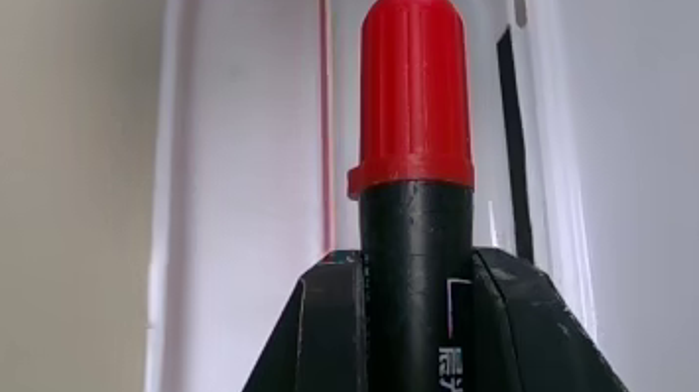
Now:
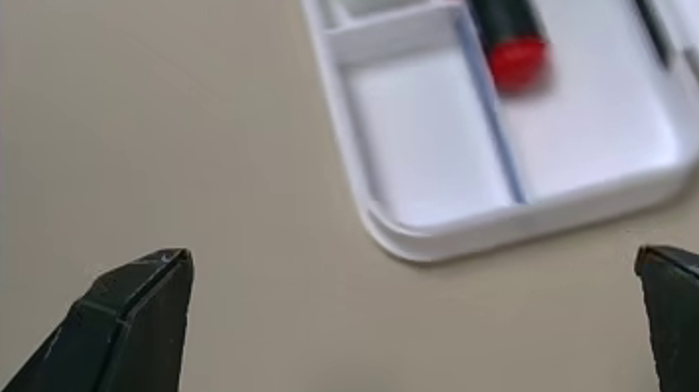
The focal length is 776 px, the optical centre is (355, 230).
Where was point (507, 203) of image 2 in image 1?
out of view
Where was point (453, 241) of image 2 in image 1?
out of view
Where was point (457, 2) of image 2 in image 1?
out of view
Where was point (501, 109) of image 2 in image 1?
out of view
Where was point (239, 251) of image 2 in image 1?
out of view
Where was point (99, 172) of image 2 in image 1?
out of view
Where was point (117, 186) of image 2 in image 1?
out of view
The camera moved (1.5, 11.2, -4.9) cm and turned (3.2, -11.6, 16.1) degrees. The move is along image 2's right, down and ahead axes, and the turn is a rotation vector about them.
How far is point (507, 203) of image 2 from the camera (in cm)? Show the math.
Same point in image 1: out of view, so can't triangulate
Depth by eye ≈ 19.0 cm
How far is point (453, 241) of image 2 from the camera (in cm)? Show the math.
Same point in image 1: out of view, so can't triangulate
Depth by eye ≈ 18.7 cm
